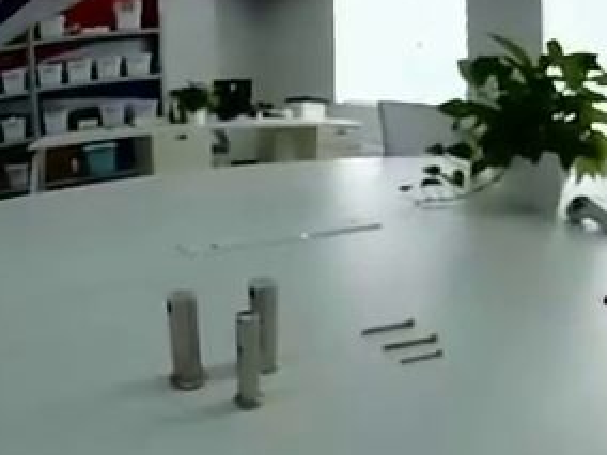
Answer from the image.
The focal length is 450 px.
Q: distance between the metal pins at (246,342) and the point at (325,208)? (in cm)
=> 53.0 cm
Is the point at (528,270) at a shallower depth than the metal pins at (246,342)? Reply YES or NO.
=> NO
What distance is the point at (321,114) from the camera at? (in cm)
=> 414.9 cm
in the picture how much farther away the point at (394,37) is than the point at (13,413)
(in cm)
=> 362.8 cm
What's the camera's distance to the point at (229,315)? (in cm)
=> 39.0 cm
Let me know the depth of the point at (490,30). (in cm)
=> 268.0 cm
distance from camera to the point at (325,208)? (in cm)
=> 77.6 cm
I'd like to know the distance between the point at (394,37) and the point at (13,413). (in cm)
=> 421.9 cm
